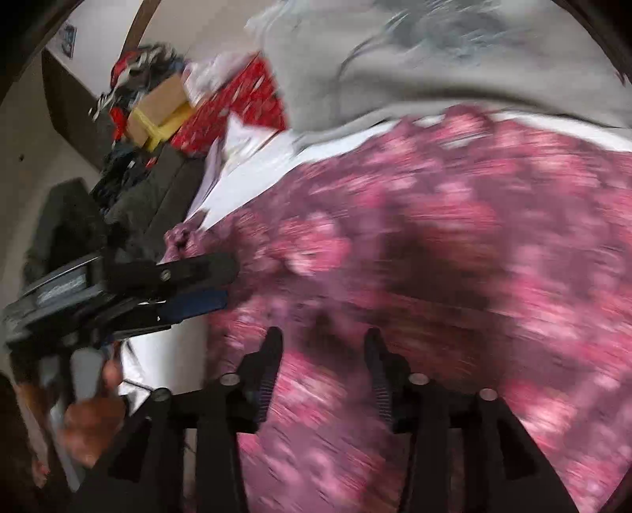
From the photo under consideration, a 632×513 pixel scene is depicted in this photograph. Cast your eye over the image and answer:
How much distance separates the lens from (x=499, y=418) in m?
0.050

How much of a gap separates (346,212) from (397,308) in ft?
0.291

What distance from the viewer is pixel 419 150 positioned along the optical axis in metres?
0.191

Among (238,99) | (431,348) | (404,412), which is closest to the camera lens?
(404,412)

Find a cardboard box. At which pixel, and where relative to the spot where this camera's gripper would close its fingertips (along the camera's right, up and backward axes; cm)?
[158, 109], offset (-60.0, 63.0, -47.0)

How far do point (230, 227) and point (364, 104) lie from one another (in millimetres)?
246

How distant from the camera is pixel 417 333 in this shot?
0.135 m

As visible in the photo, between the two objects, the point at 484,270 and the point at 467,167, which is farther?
the point at 467,167

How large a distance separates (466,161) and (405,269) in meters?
0.117

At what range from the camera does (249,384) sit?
0.078 m

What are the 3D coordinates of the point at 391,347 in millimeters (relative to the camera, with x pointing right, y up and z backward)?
(43, -48, -139)

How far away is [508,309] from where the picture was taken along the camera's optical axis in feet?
0.362

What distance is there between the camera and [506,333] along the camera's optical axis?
10.5cm

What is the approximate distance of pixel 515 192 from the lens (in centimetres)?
13.5

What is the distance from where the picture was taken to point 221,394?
0.070 meters

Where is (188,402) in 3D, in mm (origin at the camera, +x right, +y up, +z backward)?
(-46, -46, -66)

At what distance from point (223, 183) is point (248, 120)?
0.616 ft

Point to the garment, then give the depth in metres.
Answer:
(435,245), 0.152 metres

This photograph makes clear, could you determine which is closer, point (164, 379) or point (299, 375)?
point (299, 375)
